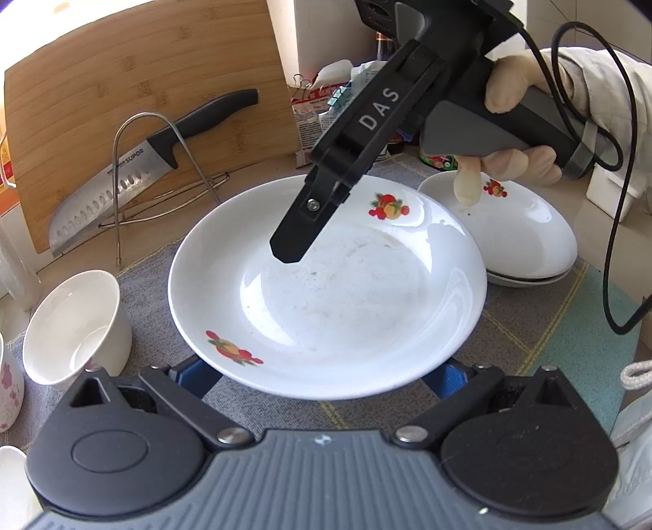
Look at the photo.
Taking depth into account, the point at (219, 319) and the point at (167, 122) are 217 mm apart.
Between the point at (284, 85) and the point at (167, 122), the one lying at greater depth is the point at (284, 85).
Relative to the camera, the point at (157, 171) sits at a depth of 269 mm.
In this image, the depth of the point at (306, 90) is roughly 369 mm.
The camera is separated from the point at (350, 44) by 390 mm.
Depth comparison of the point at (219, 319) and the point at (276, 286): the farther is the point at (276, 286).
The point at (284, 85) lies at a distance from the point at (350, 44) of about 196 mm.
